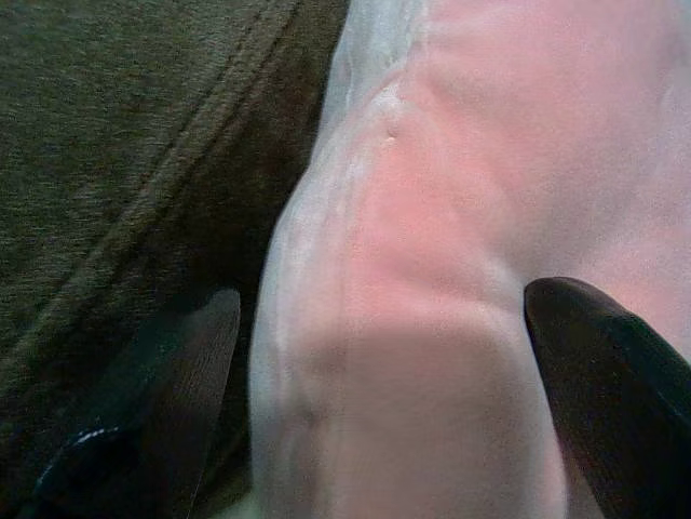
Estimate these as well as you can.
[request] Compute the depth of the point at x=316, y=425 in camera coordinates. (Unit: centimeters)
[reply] About 8.2 centimeters.
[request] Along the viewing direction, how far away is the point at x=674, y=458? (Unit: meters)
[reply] About 0.062 meters.
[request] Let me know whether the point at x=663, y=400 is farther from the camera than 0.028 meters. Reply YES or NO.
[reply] YES.
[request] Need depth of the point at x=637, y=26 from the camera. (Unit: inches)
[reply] About 4.5 inches.
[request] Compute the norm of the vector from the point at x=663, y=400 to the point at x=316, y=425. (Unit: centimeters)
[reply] About 5.5 centimeters.
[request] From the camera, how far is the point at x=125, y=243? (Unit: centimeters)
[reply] About 11.6 centimeters.
